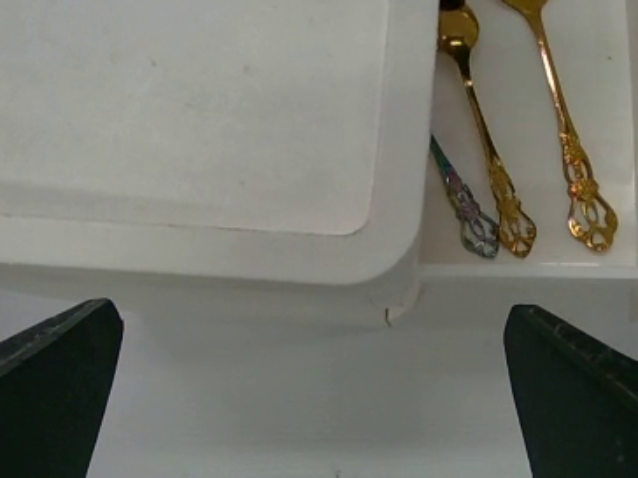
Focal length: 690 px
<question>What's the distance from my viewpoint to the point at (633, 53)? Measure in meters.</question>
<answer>0.366 meters.</answer>
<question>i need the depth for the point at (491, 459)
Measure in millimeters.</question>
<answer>417 millimeters.</answer>
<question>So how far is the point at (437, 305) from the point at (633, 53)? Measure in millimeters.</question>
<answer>187 millimeters.</answer>
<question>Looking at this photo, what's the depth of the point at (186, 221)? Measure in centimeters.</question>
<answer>21.3 centimeters.</answer>
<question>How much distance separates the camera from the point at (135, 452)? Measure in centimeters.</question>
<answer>44.5 centimeters.</answer>
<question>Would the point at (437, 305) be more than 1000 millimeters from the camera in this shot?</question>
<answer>No.</answer>
